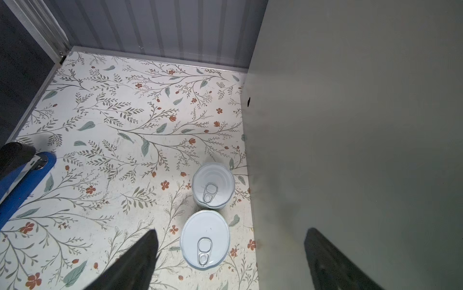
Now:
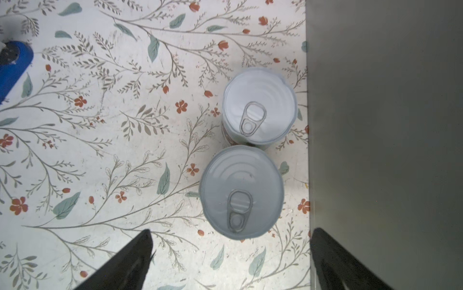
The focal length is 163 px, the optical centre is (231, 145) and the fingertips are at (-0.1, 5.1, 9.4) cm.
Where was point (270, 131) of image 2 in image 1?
[221, 199]
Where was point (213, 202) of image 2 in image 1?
[188, 248]
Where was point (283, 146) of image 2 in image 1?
[235, 203]
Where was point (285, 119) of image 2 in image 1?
[229, 191]
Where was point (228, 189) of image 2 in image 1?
[197, 238]
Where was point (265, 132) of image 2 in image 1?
[218, 200]
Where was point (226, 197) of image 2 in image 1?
[196, 244]
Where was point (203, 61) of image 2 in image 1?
[179, 152]
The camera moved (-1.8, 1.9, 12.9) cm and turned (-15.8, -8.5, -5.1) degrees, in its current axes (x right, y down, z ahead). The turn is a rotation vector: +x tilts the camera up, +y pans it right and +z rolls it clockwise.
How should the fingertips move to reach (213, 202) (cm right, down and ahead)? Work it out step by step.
In image 1: (188, 248)
Lens distortion: small, but non-square pixels can throw off triangulation
Depth ≈ 14.0 cm
Right of the camera ≈ -1.6 cm
Down from the camera ≈ 4.6 cm
From the fingertips = (right, down, depth) − fingertips = (-1.6, 4.6, 14.0) − (-0.1, 5.1, 9.4) = (-1.5, -0.5, 4.6) cm
Between the fingers? no
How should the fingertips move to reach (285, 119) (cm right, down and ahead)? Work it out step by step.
In image 1: (229, 191)
Lens distortion: small
With the camera's turn undone = (229, 191) rotated by (15.8, 8.5, 5.1) degrees = (251, 146)
Disparity in x = 251 − 285 = -34 px
Pixels from centre = 251 − 231 = 20 px
Depth = (focal length × move right − pixels from centre × move ahead) / disparity = (163 × (-1.8) − 20 × 12.9) / (-34) = (-293.4 − 258) / (-34) = -551.4 / (-34) = 16.2 cm
Right of the camera ≈ 5.4 cm
Down from the camera ≈ -2.4 cm
From the fingertips = (right, down, depth) − fingertips = (5.4, -2.4, 16.2) − (-0.1, 5.1, 9.4) = (5.5, -7.5, 6.8) cm
Between the fingers? no
